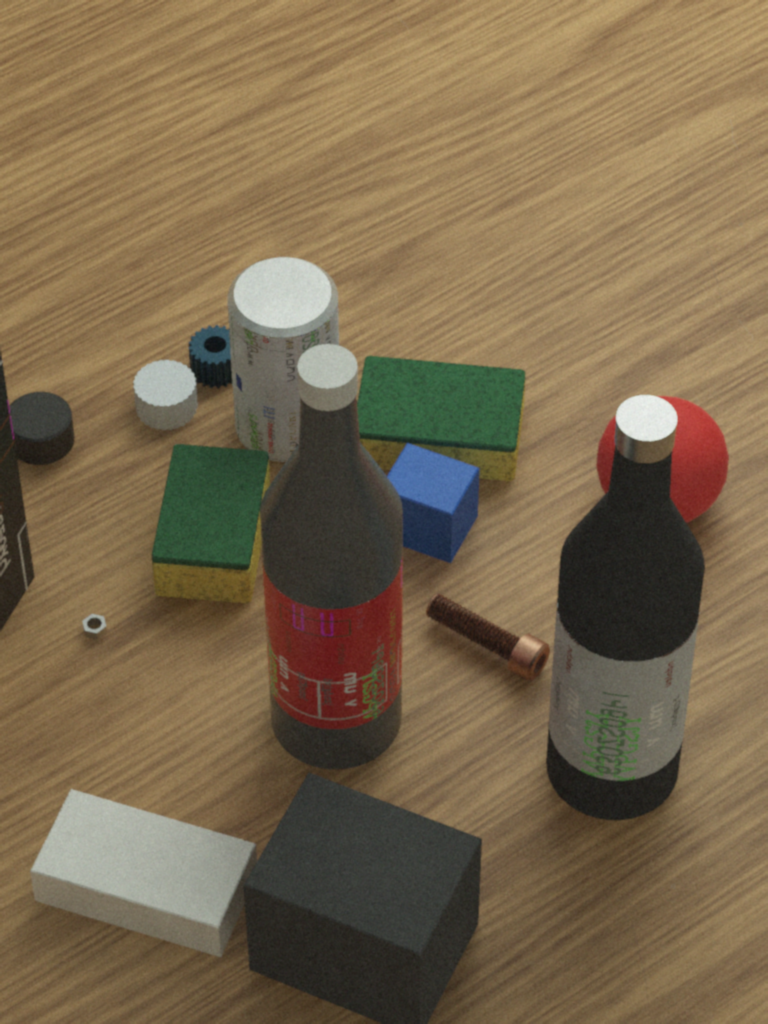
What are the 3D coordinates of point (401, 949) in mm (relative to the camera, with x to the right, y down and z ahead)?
(9, 225, 1538)

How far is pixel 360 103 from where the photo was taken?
206.5cm

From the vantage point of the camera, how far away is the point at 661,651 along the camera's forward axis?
5.156 ft

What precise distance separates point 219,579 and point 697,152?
0.496m

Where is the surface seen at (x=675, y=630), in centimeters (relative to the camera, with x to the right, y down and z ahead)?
(15.2, 6.2, 156.4)

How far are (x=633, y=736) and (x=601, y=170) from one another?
53.1cm

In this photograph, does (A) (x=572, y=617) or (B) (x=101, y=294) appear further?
(B) (x=101, y=294)

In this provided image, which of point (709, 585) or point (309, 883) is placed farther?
point (709, 585)

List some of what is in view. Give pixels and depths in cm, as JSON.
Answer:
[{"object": "box", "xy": [144, 872], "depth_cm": 163.0}, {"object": "can", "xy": [273, 344], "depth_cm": 177.0}]

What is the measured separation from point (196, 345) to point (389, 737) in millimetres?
317

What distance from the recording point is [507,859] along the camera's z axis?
5.487ft

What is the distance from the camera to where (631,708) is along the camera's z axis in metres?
1.605

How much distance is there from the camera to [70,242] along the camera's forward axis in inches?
77.98

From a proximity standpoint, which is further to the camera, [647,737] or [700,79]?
[700,79]

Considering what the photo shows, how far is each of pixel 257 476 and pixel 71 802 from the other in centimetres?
25.0

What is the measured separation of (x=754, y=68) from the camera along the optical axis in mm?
2087

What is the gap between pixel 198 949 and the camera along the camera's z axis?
1634 millimetres

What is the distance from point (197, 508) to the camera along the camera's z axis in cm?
178.5
